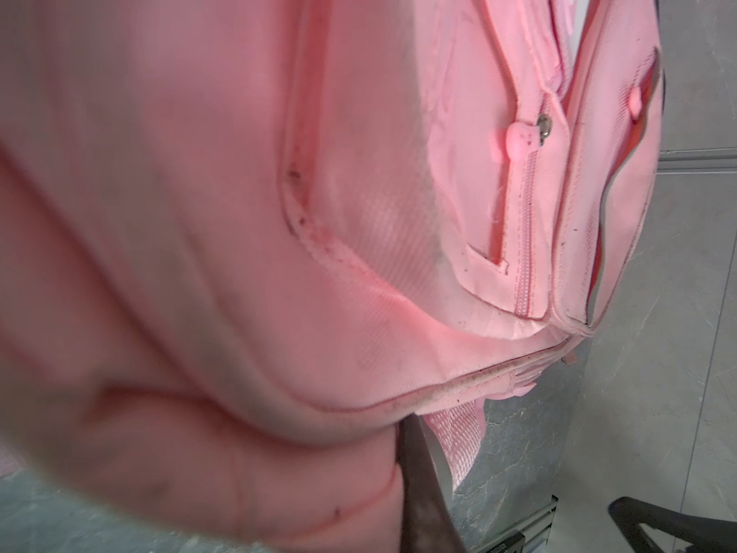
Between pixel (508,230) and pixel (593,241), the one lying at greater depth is pixel (593,241).
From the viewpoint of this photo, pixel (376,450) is 7.8 centimeters away.
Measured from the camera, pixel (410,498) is 6.4 centimeters away.
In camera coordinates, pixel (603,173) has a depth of 17.9 centimeters.
